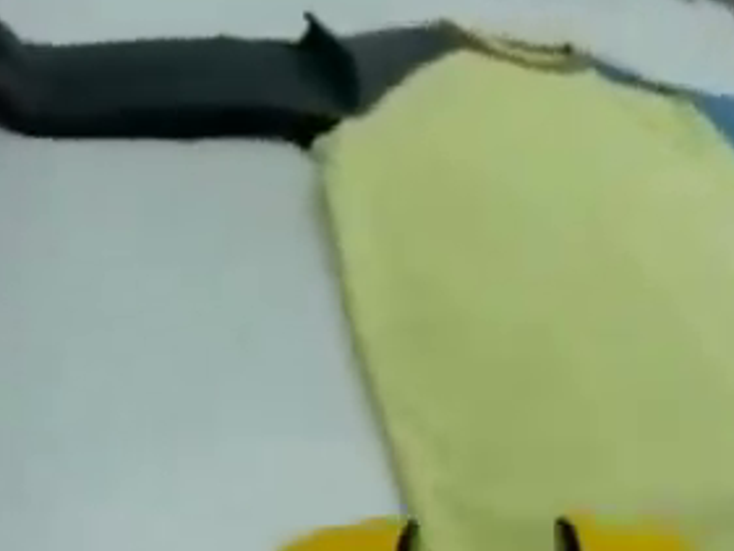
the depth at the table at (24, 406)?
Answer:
6.2 inches.
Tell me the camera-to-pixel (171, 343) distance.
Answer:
7.3 inches.
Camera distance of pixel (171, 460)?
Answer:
6.2 inches.
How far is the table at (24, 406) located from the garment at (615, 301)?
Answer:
9.5 inches.
